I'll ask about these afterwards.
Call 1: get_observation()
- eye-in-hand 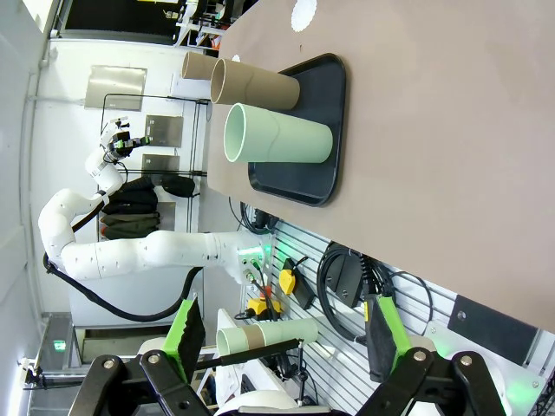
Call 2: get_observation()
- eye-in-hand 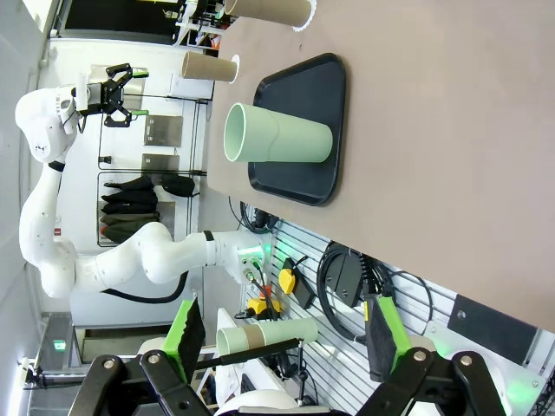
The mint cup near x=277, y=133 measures 75 mm across.
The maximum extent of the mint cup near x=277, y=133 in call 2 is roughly 174 mm.
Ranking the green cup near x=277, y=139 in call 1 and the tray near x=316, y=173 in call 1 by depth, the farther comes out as the tray.
